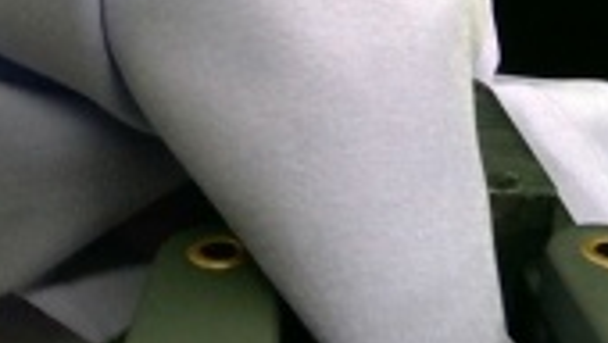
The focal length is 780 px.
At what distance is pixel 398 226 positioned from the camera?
0.067 m

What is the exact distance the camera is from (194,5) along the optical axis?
0.219 ft

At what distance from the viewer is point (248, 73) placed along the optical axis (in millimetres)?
67

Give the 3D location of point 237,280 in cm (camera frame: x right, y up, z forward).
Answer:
(-0.6, -1.0, 7.2)

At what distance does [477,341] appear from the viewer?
0.069m

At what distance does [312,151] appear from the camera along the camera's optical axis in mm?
67

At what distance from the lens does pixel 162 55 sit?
0.068 metres

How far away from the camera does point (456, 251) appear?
2.73 inches

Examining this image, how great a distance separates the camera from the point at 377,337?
67 mm

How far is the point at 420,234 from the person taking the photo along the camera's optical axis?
6.8 cm
